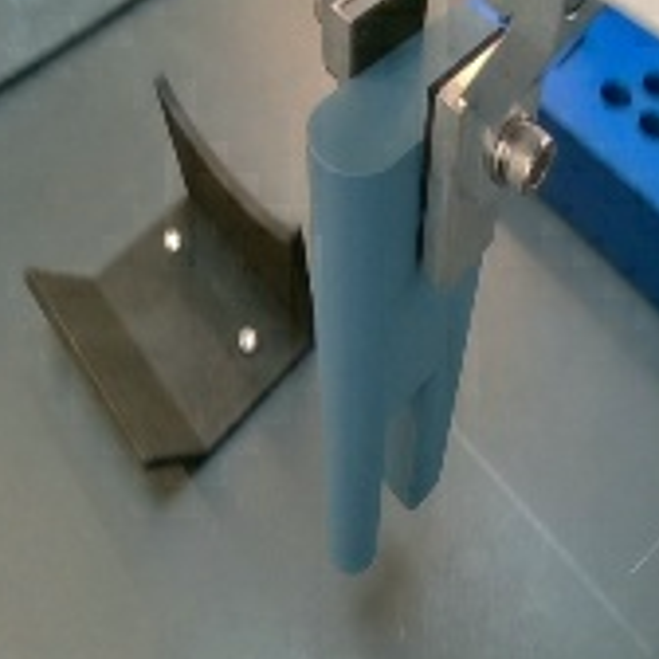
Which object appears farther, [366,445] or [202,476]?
[202,476]

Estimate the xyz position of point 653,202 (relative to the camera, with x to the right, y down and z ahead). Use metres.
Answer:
(0.170, -0.050, 0.311)

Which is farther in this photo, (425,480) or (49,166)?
(49,166)

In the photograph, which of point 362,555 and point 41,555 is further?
point 41,555

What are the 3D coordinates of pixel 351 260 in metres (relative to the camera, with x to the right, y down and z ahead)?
(0.005, -0.011, 0.130)

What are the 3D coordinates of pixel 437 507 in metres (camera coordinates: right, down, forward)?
(0.054, 0.067, 0.305)

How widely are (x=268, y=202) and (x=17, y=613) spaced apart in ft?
0.724

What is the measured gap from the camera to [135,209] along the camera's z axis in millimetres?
407

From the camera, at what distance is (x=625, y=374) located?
326 mm

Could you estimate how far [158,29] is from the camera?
0.486 m

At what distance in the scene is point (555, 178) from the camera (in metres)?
0.364

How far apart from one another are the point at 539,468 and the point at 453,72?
0.219 meters

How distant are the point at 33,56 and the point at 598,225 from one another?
16.18 inches

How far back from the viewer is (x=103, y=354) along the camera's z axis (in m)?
0.328

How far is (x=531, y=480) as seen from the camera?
1.005ft

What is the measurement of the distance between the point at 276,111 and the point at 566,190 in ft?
0.661

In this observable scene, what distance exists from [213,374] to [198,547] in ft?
0.231

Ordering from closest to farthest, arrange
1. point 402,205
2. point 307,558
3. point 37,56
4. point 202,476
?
1. point 402,205
2. point 307,558
3. point 202,476
4. point 37,56

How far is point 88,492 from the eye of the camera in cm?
32.7

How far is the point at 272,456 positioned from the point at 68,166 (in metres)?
0.224

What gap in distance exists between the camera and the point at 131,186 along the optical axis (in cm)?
41.7

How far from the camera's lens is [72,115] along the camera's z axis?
1.481 ft

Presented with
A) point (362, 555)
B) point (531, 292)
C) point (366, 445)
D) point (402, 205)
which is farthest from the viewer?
point (531, 292)
